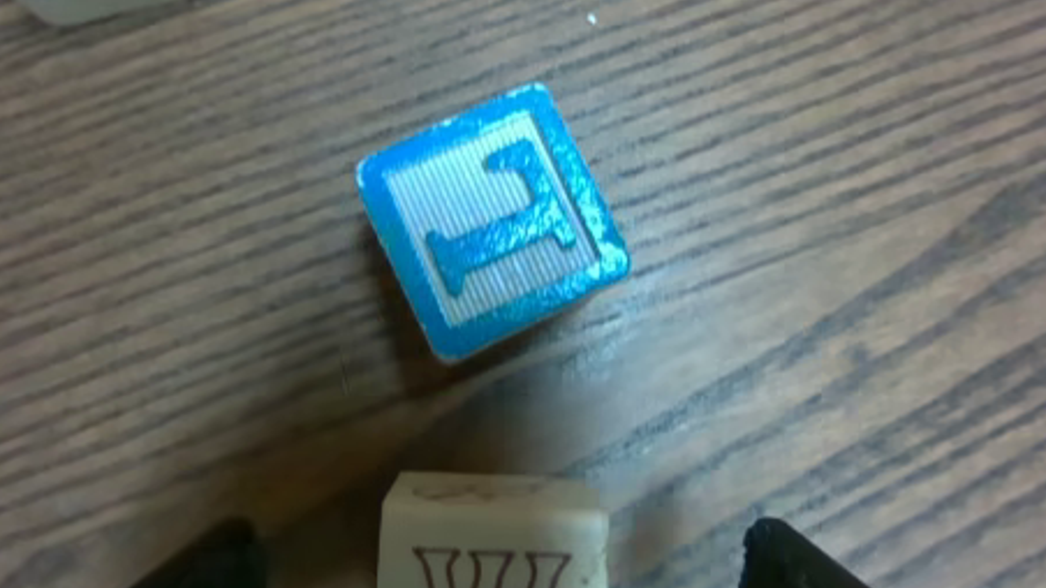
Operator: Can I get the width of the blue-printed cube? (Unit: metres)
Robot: 0.029 m.
